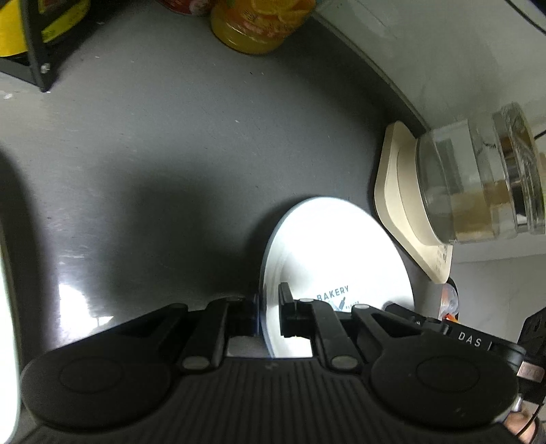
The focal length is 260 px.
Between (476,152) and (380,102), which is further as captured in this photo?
(380,102)

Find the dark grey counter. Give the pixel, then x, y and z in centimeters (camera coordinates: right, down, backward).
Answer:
(153,153), at (-8.0, -4.9, -15.5)

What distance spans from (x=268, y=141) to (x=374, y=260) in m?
0.142

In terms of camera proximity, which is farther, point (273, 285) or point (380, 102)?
point (380, 102)

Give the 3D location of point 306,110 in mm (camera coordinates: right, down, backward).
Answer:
(36, -114, -234)

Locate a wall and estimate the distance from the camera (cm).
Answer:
(427,51), 19.6 cm

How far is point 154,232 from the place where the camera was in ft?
0.489

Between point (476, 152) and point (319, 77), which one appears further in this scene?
point (319, 77)

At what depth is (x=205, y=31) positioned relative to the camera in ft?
0.610

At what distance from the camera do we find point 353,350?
0.205 feet

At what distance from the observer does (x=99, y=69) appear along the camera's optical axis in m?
0.133

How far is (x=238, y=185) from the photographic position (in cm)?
18.5

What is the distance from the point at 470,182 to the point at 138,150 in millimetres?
289

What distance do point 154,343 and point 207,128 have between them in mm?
157

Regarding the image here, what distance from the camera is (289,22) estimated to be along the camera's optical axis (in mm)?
168

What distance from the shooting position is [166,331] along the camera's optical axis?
0.229 feet

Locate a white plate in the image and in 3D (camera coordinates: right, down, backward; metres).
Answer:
(328, 249), at (0.046, 0.020, -0.199)

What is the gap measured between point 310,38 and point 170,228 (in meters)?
0.261

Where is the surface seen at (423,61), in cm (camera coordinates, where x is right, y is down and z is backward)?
(18.1, -19.3, -21.2)

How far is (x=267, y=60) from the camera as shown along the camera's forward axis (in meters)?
0.218
